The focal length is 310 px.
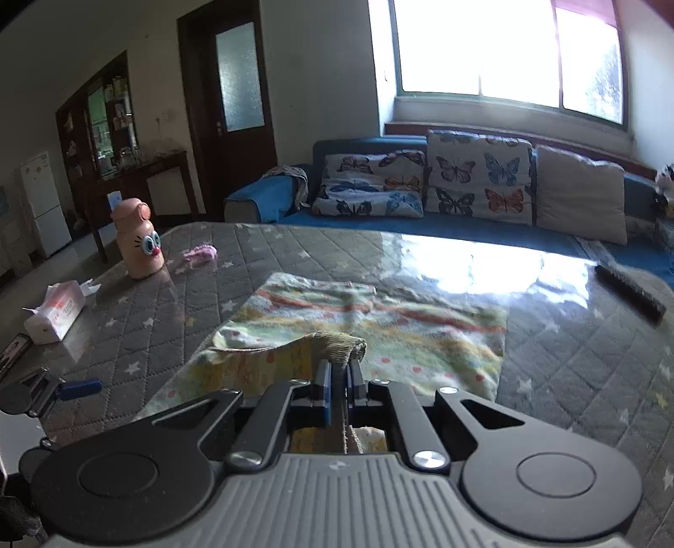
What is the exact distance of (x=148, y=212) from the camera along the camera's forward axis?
509 mm

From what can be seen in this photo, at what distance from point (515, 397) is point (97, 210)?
4.861m

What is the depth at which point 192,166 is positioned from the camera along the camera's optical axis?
8.098ft

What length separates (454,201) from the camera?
5.132 feet

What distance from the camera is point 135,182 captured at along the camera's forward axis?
240.1 cm

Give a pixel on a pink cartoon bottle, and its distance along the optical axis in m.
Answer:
(139, 240), 0.499 m

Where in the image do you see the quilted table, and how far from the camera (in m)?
[177,337], 0.378 m

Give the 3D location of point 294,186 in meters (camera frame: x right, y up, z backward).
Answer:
(-0.247, 0.606, -1.736)

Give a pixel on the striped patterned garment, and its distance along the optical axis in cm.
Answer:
(379, 329), 36.5 cm

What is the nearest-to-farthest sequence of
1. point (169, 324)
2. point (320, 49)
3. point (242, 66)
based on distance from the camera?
point (169, 324)
point (320, 49)
point (242, 66)

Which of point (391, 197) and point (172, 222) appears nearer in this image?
point (391, 197)

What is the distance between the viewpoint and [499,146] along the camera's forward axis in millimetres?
1388

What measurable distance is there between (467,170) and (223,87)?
87.86 inches

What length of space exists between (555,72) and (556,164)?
1.260 m

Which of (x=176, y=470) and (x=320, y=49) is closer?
(x=176, y=470)

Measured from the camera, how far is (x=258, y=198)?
144.6 centimetres

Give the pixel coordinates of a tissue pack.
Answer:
(55, 314)

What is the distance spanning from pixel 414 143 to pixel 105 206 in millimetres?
4111

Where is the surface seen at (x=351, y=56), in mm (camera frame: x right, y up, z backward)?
(96, 1493, -1584)

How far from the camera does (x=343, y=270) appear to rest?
491mm

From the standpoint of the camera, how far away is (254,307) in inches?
16.41
